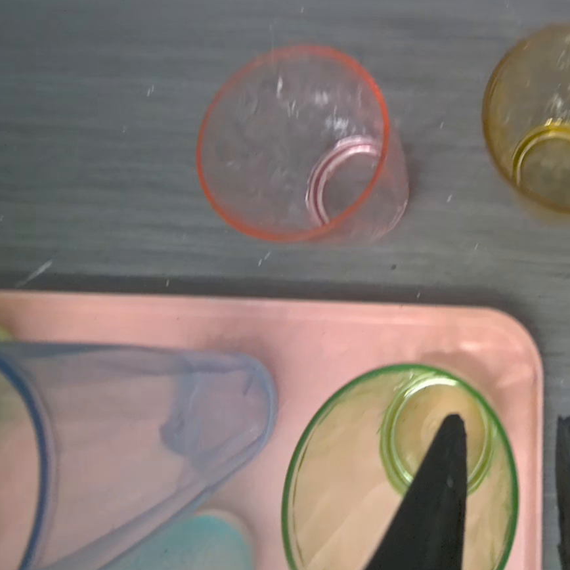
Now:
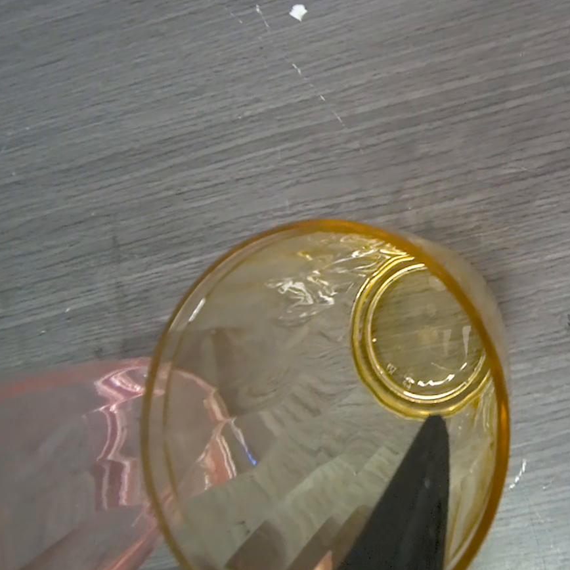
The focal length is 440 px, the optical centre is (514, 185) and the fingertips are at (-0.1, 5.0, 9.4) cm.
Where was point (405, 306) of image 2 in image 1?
[548, 158]
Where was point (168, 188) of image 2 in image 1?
[403, 47]
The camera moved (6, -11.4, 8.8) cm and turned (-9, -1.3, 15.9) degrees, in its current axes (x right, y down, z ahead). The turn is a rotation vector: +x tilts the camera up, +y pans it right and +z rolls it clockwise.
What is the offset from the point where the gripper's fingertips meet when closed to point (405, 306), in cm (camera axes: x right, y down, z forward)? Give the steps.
Match in image 1: (548, 158)
Lens distortion: small
Without the rotation = (548, 158) rotated by (9, 1.3, -15.9) degrees = (540, 78)
Disparity in y = 78 − 306 = -228 px
Pixels from centre = 78 − 185 = -107 px
Depth = (focal length × move down − pixels from centre × move ahead) ÷ disparity = (440 × (-11.4) − (-107) × 8.8) ÷ (-228) = (-5016 − (-941.6)) ÷ (-228) = -4074.4 ÷ (-228) = 17.9 cm
Right of the camera ≈ -4.4 cm
Down from the camera ≈ 4.6 cm
From the fingertips = (right, down, depth) − fingertips = (-4.4, 4.6, 17.9) − (-0.1, 5.0, 9.4) = (-4.3, -0.4, 8.5) cm
Is that point where the fingertips would close? no
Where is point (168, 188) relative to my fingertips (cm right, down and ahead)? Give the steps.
Match in image 1: (403, 47)
Lens distortion: small
Without the rotation = (403, 47) rotated by (9, 1.3, -15.9) degrees = (362, 6)
Disparity in x = 362 − 168 = 194 px
Pixels from centre = 362 − 514 = -152 px
Depth = (focal length × move right − pixels from centre × move ahead) ÷ disparity = (440 × 6 − (-152) × 8.8) ÷ 194 = (2640 − (-1337.6)) ÷ 194 = 3977.6 ÷ 194 = 20.5 cm
Right of the camera = (x − centre x) × depth ÷ focal length = (168 − 514) × 20.5 ÷ 440 = -16.1 cm
Down from the camera = (y − centre y) × depth ÷ focal length = (188 − 185) × 20.5 ÷ 440 = 0.1 cm
From the fingertips = (right, down, depth) − fingertips = (-16.1, 0.1, 20.5) − (-0.1, 5.0, 9.4) = (-16.0, -4.9, 11.1) cm
Is that point where the fingertips would close? no
